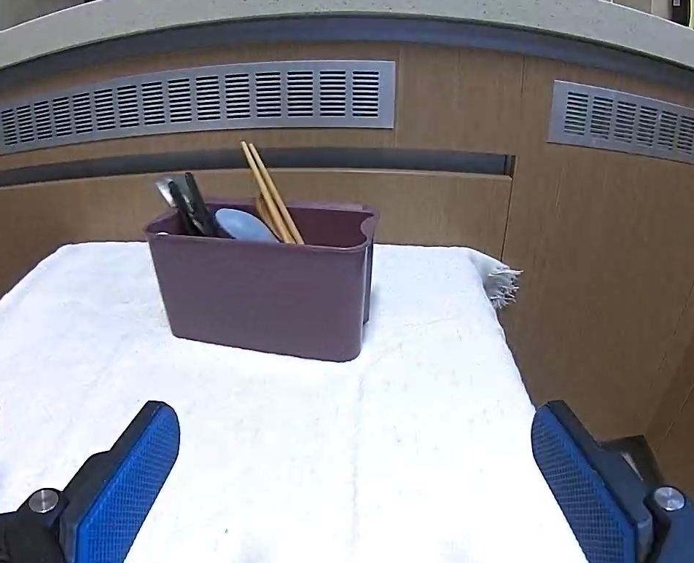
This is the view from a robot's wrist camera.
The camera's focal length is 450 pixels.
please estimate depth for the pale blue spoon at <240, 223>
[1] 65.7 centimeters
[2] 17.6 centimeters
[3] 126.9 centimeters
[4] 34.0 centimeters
4

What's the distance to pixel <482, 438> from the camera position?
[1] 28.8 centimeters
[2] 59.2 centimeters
1

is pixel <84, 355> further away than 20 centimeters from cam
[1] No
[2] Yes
2

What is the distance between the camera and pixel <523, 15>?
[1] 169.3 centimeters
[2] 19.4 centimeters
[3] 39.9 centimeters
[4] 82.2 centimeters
3

